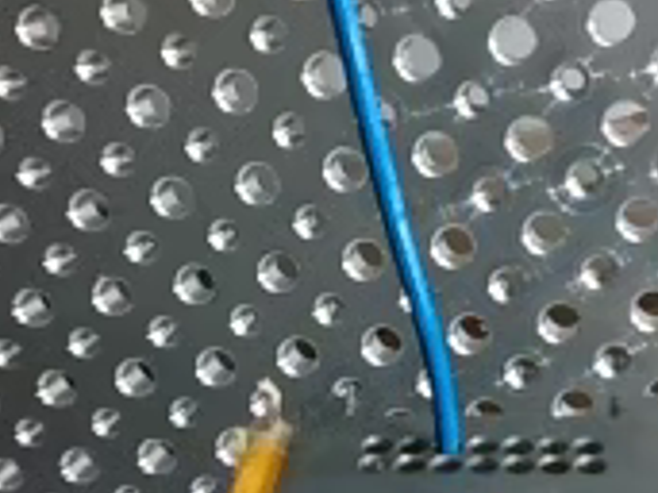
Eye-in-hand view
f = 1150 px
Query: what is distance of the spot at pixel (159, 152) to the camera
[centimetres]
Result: 26 centimetres.
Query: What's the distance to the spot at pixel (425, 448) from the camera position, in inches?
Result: 5 inches.
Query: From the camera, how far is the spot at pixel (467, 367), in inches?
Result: 10 inches.
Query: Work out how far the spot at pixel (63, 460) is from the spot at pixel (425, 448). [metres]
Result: 0.18 metres.
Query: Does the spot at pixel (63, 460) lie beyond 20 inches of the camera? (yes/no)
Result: No.
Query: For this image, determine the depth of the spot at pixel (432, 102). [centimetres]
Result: 24 centimetres.
